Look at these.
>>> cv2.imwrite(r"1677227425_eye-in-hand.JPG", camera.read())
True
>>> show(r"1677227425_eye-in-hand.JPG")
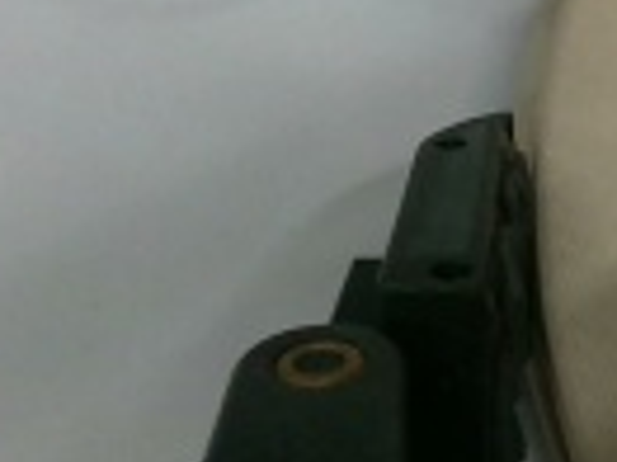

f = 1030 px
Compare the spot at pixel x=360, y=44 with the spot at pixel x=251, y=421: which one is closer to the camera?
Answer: the spot at pixel x=251, y=421
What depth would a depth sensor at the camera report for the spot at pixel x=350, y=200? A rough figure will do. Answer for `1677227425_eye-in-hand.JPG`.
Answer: 12 centimeters
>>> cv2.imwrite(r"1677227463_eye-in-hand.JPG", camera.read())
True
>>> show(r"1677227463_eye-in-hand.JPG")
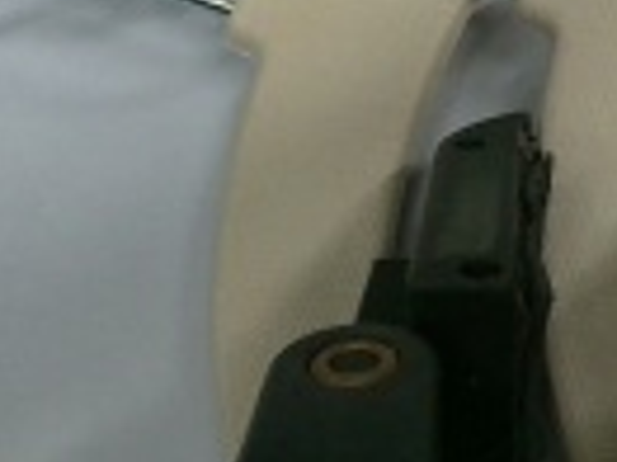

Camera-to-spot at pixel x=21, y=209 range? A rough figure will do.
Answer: 13 centimeters
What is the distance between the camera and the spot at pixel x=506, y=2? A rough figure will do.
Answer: 12 centimeters
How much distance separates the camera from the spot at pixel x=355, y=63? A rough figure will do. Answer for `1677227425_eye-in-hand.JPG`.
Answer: 12 centimeters
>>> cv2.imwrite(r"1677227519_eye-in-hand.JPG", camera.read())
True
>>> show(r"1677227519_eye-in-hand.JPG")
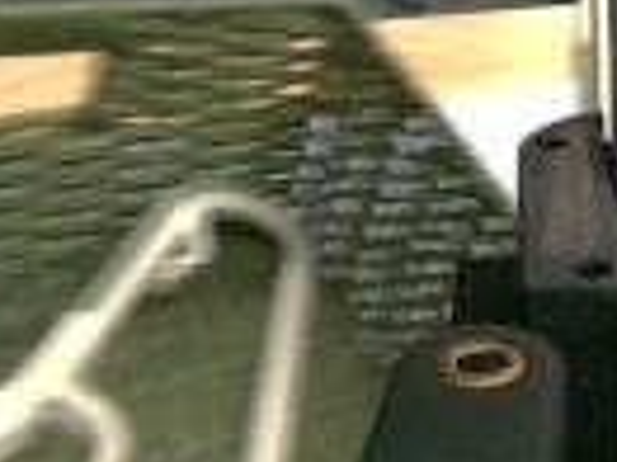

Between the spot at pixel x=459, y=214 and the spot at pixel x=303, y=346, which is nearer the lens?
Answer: the spot at pixel x=459, y=214
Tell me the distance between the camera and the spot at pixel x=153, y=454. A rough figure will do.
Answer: 36 centimeters
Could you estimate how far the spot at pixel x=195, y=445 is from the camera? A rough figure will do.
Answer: 37 centimeters
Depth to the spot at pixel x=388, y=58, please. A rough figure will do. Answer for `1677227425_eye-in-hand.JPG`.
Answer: 12 centimeters
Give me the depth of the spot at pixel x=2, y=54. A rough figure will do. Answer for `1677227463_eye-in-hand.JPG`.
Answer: 13 centimeters
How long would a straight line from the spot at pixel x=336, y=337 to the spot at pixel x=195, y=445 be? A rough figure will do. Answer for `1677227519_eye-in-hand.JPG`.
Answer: 7 centimeters
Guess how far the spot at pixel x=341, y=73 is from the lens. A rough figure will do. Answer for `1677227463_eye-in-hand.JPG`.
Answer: 11 centimeters
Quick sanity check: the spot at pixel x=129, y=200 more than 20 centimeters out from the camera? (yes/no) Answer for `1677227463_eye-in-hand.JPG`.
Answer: no
